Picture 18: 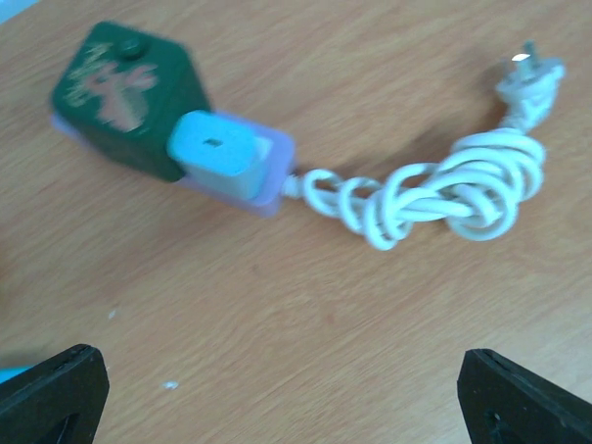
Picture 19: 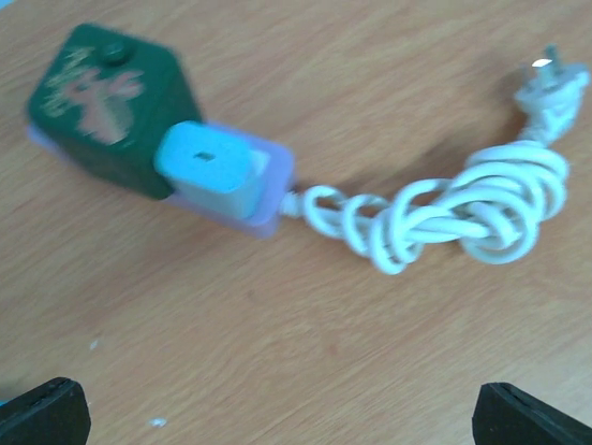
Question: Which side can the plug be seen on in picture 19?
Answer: Right

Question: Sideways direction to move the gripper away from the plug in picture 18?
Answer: Left

